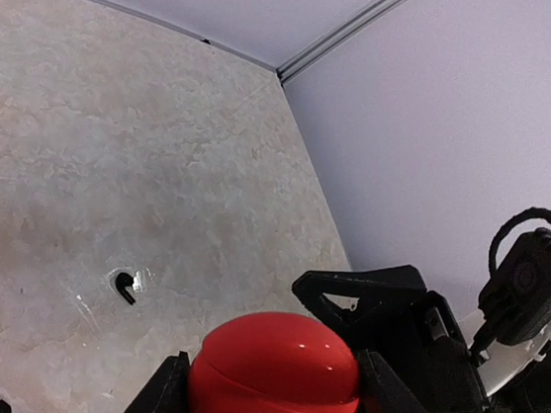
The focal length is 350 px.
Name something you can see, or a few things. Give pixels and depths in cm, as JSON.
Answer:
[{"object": "red charging case", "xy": [274, 369], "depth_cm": 7.5}]

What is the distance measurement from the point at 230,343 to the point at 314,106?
0.761m

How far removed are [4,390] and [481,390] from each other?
0.316 m

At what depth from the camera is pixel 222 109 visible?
1.773 feet

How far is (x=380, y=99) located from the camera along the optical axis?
2.251 feet

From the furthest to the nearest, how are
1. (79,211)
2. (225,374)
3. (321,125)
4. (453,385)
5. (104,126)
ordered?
(321,125) > (104,126) > (79,211) > (453,385) > (225,374)

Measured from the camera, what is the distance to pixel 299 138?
27.66 inches

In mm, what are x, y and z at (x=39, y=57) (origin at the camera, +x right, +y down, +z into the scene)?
(-270, -169, 310)

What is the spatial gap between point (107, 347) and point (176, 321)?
82 mm

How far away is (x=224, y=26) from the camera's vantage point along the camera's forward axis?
610 mm

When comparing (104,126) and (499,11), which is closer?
(104,126)

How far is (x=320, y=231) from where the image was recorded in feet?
2.016

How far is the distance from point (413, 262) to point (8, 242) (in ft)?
2.137

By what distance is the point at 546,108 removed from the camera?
1.586 ft

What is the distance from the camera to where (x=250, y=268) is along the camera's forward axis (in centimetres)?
44.6

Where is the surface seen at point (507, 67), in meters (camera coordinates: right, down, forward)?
(0.441, -0.259, 0.523)

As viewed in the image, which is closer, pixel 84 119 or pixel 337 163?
pixel 84 119

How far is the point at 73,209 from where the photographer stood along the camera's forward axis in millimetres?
293
